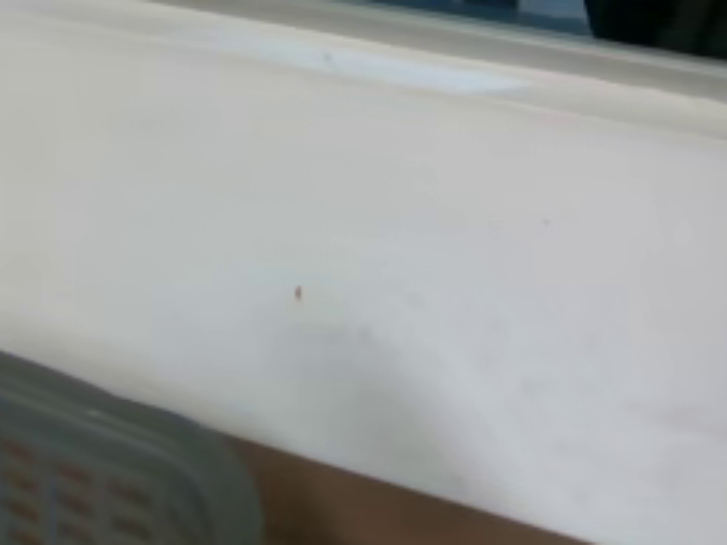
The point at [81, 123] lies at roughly 69.0 centimeters from the camera.
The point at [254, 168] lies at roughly 67.0 centimeters from the camera.
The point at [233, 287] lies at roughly 74.0 centimeters from the camera.
